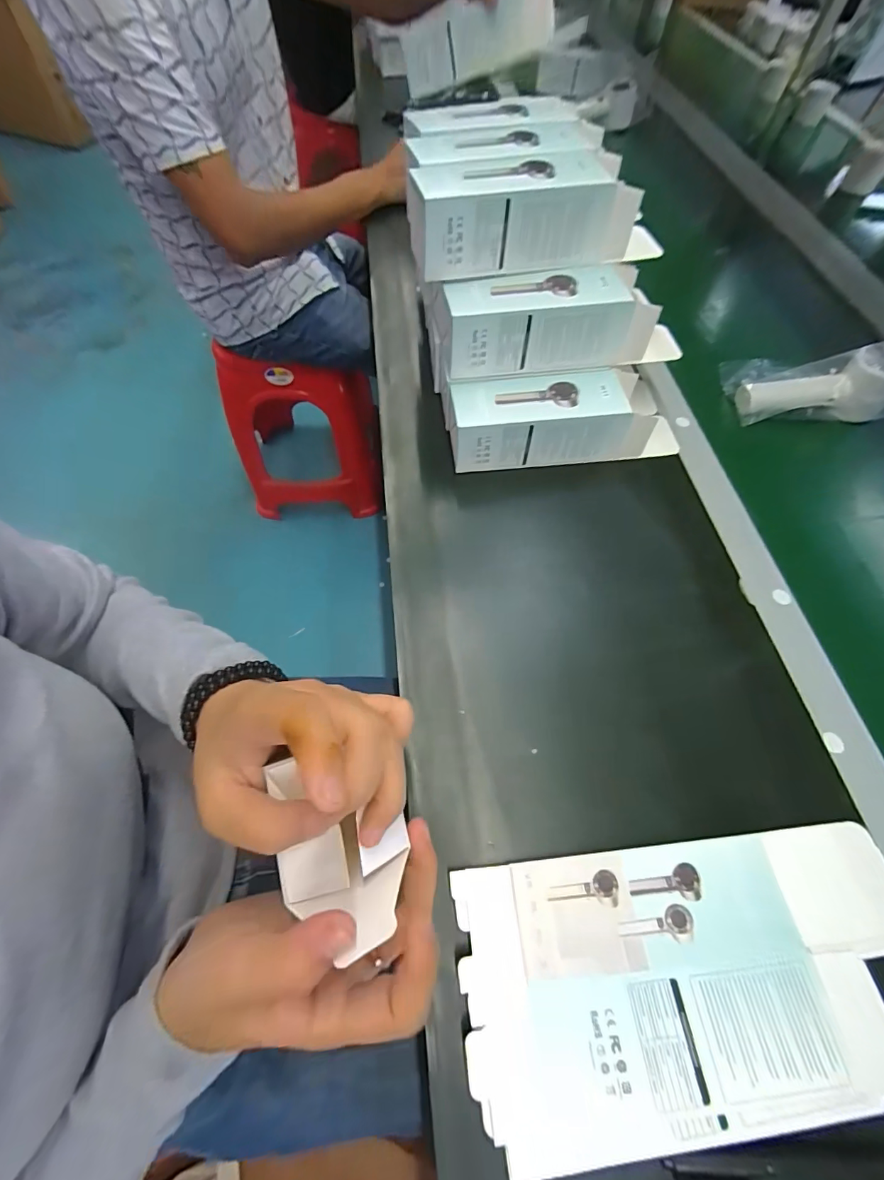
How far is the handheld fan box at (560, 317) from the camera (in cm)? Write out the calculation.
Opposite edges: (434, 335), (660, 311)
Physical size ≈ 21.3 cm
Size in the image = sqrt((660 - 434)^2 + (335 - 311)^2) = 227 px
Focal length ≈ 440 px
Distance from the camera = focal length * physical size / size in the image = 440 * 21.3 / 227 = 41.3 cm
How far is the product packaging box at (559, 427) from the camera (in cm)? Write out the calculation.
Opposite edges: (445, 429), (657, 411)
Physical size ≈ 21.4 cm
Size in the image = sqrt((657 - 445)^2 + (429 - 411)^2) = 213 px
Distance from the camera = focal length * physical size / size in the image = 440 * 21.4 / 213 = 44.2 cm
